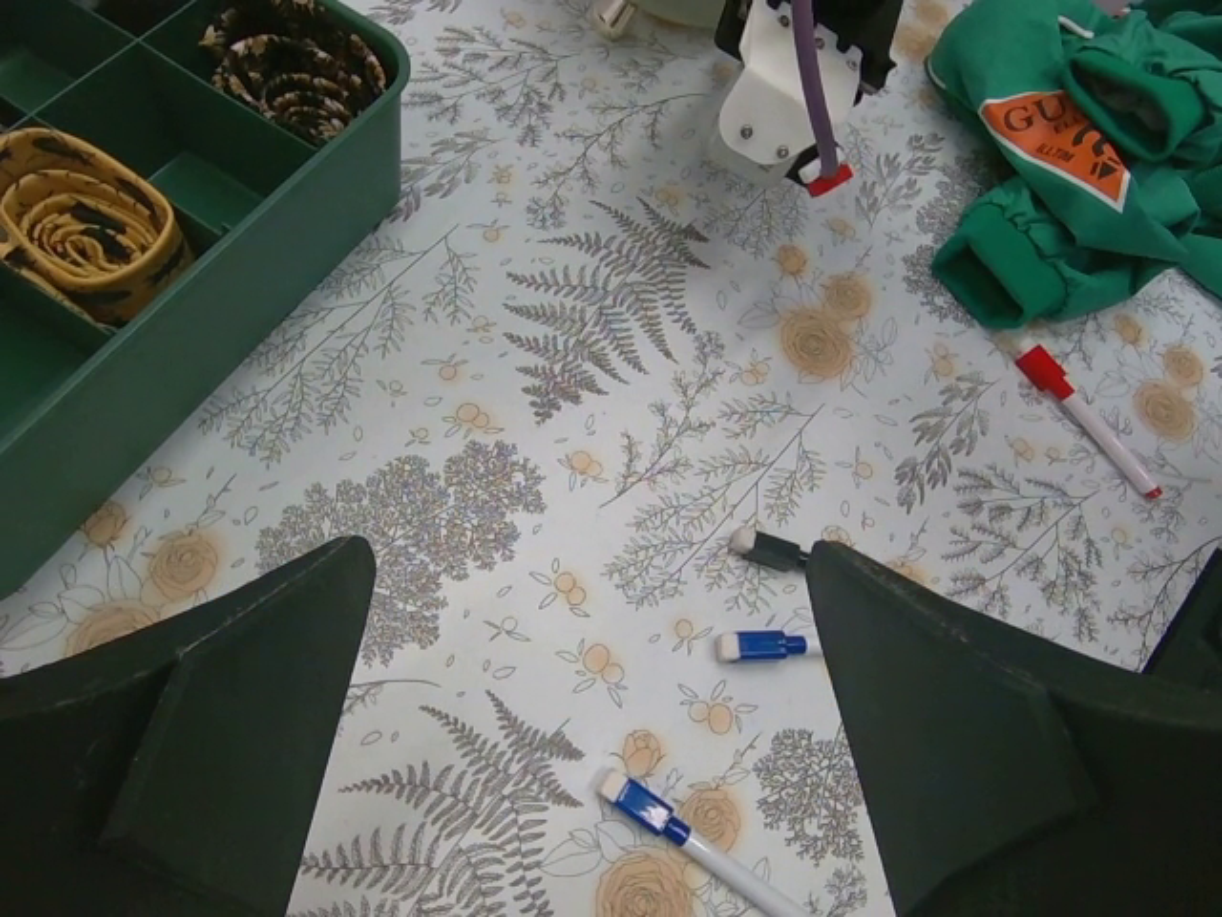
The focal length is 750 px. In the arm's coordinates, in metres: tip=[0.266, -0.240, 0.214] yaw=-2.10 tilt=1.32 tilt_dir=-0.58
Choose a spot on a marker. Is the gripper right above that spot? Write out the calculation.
Marker: pixel (621, 791)
Where the gripper would land: (513, 693)
Offset right in the image ≈ 0.044 m
Offset up in the image ≈ -0.039 m
Image right, in the arm's axes = (cos(yaw), sin(yaw)) = (cos(-2.10), sin(-2.10)) = (-0.505, -0.863)
Image up, in the arm's axes = (-sin(yaw), cos(yaw)) = (0.863, -0.505)
Move = offset right × image right + offset up × image up = 0.044 × (-0.505, -0.863) + (-0.039) × (0.863, -0.505) = (-0.056, -0.018) m
Goal = tip + move = (0.266, -0.240) + (-0.056, -0.018) = (0.210, -0.258) m
Length of the move = √((-0.056)² + (-0.018)²) = 0.059 m
Lined up (within 0.02 m)? 0.059 ≥ 0.02, so no
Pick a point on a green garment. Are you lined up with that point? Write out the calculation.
Green garment: pixel (1016, 268)
Where the gripper would land: (513, 693)
Offset right in the image ≈ 0.268 m
Offset up in the image ≈ 0.232 m
Image right, in the arm's axes = (cos(yaw), sin(yaw)) = (cos(-2.10), sin(-2.10)) = (-0.505, -0.863)
Image up, in the arm's axes = (-sin(yaw), cos(yaw)) = (0.863, -0.505)
Move = offset right × image right + offset up × image up = 0.268 × (-0.505, -0.863) + 0.232 × (0.863, -0.505) = (0.065, -0.348) m
Goal = tip + move = (0.266, -0.240) + (0.065, -0.348) = (0.331, -0.588) m
Length of the move = √(0.065² + (-0.348)²) = 0.354 m
Lined up (within 0.02 m)? 0.354 ≥ 0.02, so no
